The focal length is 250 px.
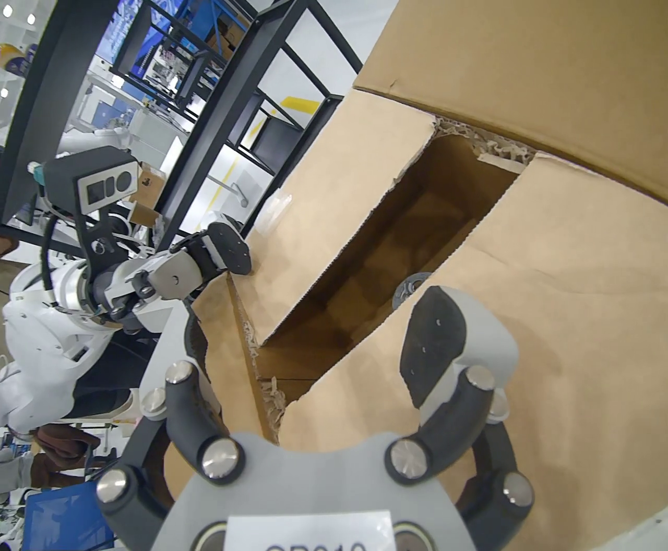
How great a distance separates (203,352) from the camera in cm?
9.9

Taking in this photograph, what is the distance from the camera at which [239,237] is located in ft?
0.828

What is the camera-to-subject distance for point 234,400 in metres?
0.210

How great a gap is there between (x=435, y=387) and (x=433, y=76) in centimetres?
19.1

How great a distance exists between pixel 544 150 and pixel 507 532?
0.143 metres

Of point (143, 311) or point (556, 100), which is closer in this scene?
point (556, 100)

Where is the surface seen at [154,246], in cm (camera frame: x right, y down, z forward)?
(-47.2, -8.4, 67.9)

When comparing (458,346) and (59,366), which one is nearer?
(458,346)

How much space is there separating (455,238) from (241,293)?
0.246 meters

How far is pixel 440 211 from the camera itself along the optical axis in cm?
29.5

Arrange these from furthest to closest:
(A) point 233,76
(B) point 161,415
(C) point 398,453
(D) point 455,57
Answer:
(A) point 233,76, (D) point 455,57, (B) point 161,415, (C) point 398,453

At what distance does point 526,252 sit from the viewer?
0.101 meters

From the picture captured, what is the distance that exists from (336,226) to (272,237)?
0.087 meters

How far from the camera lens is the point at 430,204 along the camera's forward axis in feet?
0.980

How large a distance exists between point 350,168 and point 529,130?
119 millimetres

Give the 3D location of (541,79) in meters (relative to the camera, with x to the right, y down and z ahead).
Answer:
(0.103, -0.096, 0.109)

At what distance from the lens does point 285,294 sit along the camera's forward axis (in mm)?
224

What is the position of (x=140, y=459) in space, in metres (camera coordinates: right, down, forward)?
(-0.052, 0.050, 0.067)

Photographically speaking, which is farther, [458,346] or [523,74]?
[523,74]

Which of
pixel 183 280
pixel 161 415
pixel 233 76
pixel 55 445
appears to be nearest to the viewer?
pixel 161 415

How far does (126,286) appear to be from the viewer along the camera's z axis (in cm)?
19.7

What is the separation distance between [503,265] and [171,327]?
5.52 inches

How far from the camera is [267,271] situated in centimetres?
25.1
